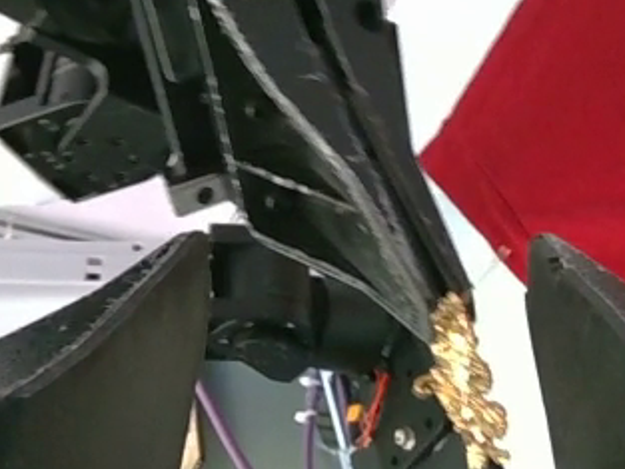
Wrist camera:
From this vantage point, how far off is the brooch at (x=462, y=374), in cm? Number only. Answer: 17.5
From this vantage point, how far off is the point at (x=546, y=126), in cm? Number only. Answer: 47.7
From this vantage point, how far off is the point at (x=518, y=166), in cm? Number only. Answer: 49.1
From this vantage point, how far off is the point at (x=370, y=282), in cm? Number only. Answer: 20.6
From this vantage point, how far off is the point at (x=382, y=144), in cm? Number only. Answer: 19.4
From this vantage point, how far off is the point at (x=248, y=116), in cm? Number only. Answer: 22.4
